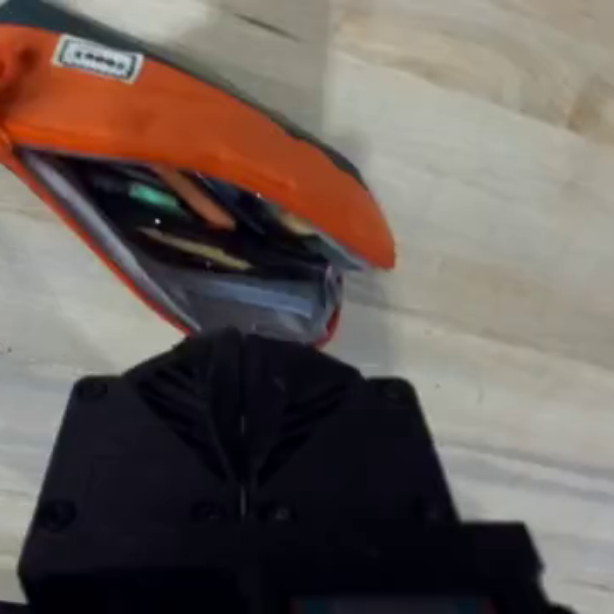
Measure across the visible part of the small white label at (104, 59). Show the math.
Physical size ≈ 3.7 cm
Edge pixels: (57, 48), (140, 69)
Size in pixels = √((140 − 57)² + (69 − 48)²) = 86 px
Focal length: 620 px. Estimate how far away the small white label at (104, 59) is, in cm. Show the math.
Depth = focal length × physical size ÷ size in pixels = 620 × 3.7 ÷ 86 = 26.7 cm
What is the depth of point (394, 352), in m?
0.411
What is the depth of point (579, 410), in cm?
44.5
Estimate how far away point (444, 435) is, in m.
0.446
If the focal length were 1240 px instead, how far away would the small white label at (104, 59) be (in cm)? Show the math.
Depth = focal length × physical size ÷ size in pixels = 1240 × 3.7 ÷ 86 = 53.3 cm
